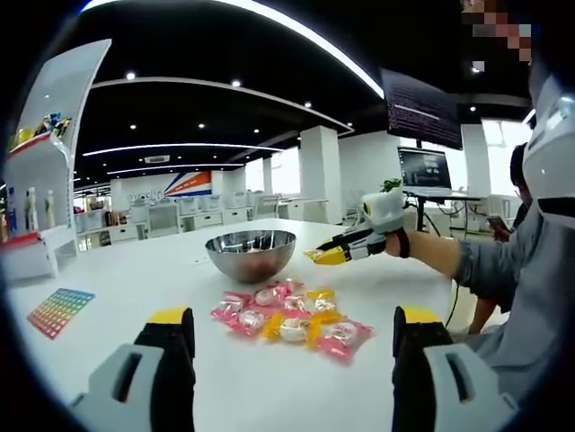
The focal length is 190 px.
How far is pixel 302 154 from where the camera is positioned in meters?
4.73

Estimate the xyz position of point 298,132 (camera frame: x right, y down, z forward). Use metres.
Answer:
(0.130, -2.463, 5.000)

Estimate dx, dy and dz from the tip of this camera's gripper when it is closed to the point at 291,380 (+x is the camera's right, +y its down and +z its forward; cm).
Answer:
(0.0, 11.7, 2.1)

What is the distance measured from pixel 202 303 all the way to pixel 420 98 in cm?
118.9

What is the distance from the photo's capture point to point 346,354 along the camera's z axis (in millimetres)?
169

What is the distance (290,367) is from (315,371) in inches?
1.12

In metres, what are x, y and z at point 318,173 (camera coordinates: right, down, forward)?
(0.581, -1.106, 4.421)

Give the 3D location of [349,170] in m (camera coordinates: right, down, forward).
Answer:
(1.578, -1.409, 5.178)

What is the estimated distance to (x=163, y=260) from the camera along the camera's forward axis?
1.665ft

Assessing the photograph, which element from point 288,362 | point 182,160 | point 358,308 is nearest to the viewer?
point 288,362

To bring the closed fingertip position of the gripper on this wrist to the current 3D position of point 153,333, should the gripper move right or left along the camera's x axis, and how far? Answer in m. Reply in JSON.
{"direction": "left", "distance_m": 0.065}

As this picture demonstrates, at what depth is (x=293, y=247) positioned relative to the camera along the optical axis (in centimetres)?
38.1

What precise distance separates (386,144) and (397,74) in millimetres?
4324

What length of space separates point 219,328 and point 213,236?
70.5 cm

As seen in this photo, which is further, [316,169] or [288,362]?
[316,169]

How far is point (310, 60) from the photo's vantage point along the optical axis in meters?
2.07

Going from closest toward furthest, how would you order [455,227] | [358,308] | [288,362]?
1. [288,362]
2. [358,308]
3. [455,227]

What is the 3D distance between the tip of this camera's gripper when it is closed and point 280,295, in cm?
18.2

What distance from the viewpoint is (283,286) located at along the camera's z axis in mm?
313

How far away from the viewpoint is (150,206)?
1.73 metres

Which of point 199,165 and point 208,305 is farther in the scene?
point 199,165

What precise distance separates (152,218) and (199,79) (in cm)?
203.9

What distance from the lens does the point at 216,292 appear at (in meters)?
0.34

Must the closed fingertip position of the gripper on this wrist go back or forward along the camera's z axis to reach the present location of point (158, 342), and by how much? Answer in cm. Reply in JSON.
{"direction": "back", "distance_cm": 7.0}

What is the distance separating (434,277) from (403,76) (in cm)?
94.6

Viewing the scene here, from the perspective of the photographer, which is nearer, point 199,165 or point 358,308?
point 358,308

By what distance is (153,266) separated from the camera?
0.45 m
